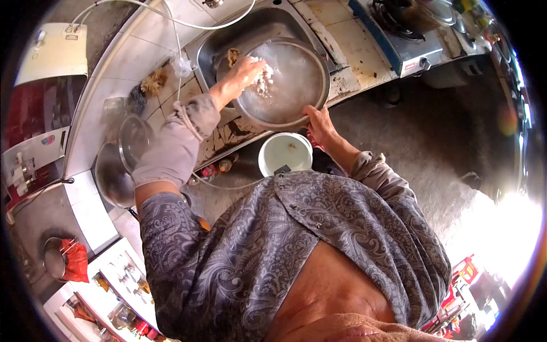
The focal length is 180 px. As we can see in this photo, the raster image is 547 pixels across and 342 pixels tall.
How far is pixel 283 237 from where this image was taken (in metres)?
0.212

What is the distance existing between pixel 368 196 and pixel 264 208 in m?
0.167

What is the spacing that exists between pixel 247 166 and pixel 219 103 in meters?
1.122

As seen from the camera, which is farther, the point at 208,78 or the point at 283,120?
the point at 208,78

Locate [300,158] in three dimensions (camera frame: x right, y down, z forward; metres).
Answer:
(0.208, -0.063, 1.223)

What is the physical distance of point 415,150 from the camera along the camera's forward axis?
1103 millimetres

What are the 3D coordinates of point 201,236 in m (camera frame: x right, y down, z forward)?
(-0.095, 0.094, 0.215)

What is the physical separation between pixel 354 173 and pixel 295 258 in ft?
0.858

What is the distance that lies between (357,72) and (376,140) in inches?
32.45

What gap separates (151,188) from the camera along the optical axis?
0.751 ft

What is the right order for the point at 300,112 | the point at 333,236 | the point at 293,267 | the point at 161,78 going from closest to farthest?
1. the point at 293,267
2. the point at 333,236
3. the point at 300,112
4. the point at 161,78

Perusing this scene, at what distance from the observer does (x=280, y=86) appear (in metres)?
0.426

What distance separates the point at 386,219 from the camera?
205mm

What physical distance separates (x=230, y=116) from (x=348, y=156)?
37.2 centimetres

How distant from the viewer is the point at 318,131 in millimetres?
397

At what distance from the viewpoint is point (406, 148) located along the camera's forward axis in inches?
44.61

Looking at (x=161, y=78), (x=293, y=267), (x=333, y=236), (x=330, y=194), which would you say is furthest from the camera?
(x=161, y=78)

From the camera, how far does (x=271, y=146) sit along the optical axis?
1483 mm

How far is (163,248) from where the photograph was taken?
16.6 centimetres

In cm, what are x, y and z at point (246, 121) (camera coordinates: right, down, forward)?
(-7.6, -14.3, 52.7)

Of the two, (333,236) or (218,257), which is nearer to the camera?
(218,257)

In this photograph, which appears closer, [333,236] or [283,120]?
[333,236]

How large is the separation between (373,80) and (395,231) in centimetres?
57.5
